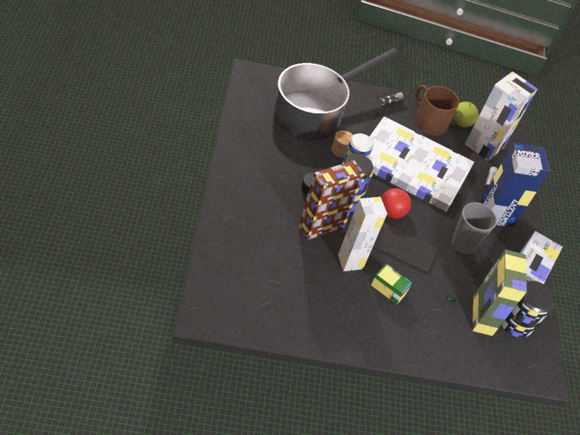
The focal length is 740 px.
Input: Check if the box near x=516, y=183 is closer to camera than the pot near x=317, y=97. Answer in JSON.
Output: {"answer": true}
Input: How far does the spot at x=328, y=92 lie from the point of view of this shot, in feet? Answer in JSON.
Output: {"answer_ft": 6.1}
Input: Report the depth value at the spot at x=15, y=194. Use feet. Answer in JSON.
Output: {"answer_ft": 7.9}
